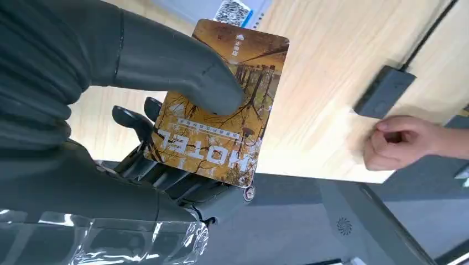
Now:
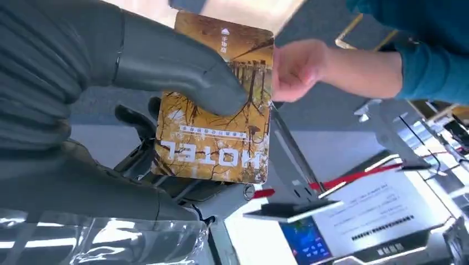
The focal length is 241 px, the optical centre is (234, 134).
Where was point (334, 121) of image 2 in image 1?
[431, 188]
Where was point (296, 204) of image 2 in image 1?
out of view
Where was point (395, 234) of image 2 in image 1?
out of view
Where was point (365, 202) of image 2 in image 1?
out of view
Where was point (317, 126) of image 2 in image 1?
[410, 195]
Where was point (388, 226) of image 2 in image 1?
out of view
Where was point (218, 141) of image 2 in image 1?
moved
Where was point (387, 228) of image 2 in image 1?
out of view
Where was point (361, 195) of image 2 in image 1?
out of view
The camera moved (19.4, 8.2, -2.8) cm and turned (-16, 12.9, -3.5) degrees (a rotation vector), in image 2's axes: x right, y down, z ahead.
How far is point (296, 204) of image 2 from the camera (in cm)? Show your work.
Same point in image 1: out of view, so can't triangulate
Estimated depth ≈ 117.9 cm
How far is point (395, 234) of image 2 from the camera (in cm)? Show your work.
Same point in image 1: out of view, so can't triangulate
Estimated depth ≈ 506.8 cm
